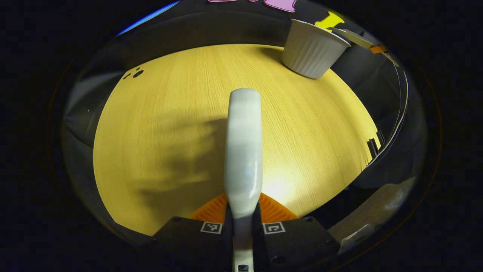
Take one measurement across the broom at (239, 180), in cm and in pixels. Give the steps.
True size ≈ 3.0 cm
Opposite edges: (224, 180), (262, 180)
Size in the image = 262 - 224 = 38 px
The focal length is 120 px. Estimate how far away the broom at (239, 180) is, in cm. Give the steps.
Depth = focal length · true size / size in the image = 120 · 3.0 / 38 = 9.5 cm
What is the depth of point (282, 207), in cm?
8.9
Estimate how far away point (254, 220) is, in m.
0.08
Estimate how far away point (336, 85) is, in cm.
33.6
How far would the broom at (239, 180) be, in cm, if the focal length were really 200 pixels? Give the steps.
Depth = focal length · true size / size in the image = 200 · 3.0 / 38 = 15.8 cm
